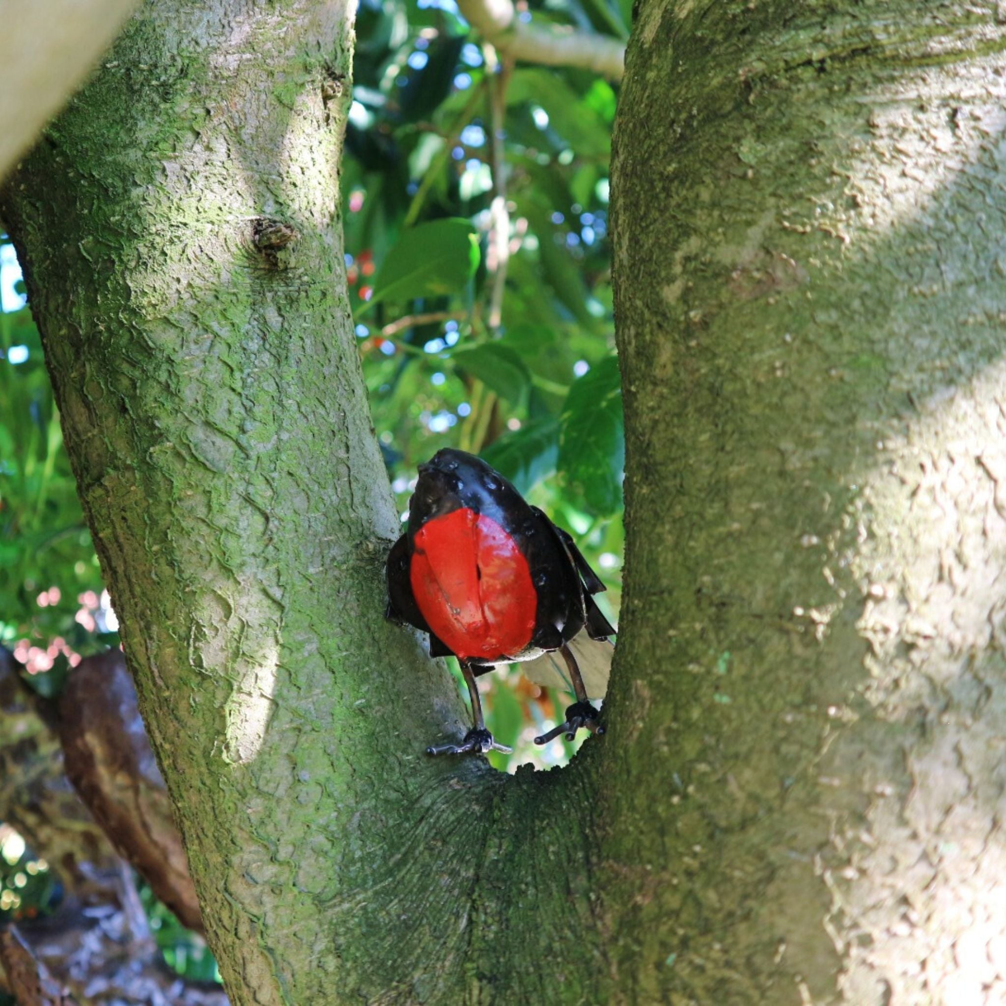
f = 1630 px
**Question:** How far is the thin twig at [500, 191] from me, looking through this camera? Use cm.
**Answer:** ~119.9 cm

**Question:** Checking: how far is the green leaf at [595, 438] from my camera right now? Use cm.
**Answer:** ~92.4 cm

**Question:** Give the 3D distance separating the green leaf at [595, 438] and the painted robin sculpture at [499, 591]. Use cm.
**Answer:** ~25.4 cm

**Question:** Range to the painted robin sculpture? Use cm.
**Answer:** ~68.7 cm

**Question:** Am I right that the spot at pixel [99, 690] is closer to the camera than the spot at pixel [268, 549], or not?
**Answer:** no

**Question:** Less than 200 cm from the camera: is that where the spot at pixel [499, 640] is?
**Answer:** yes

